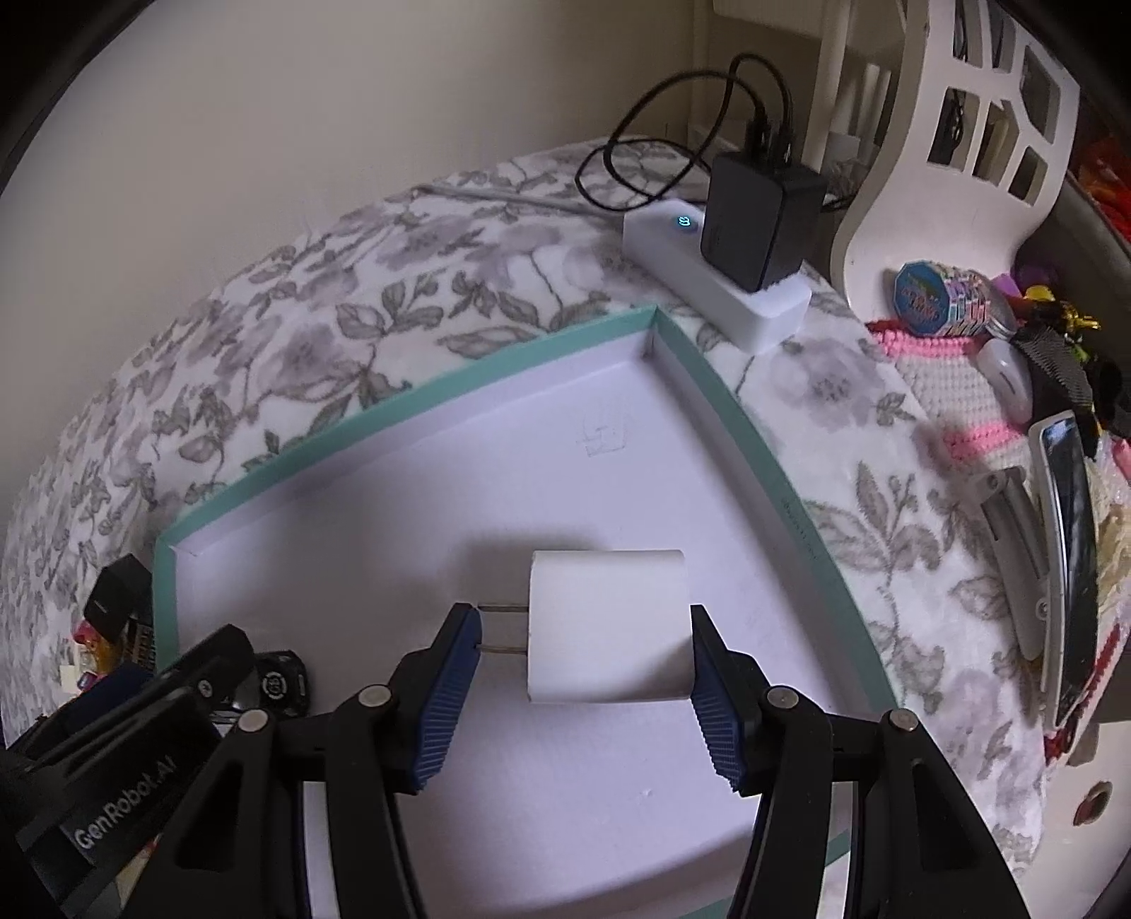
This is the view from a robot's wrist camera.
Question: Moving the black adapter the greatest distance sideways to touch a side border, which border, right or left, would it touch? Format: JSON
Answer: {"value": "left"}

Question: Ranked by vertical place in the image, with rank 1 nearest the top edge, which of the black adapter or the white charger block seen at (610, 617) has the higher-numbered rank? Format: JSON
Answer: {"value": "the white charger block"}

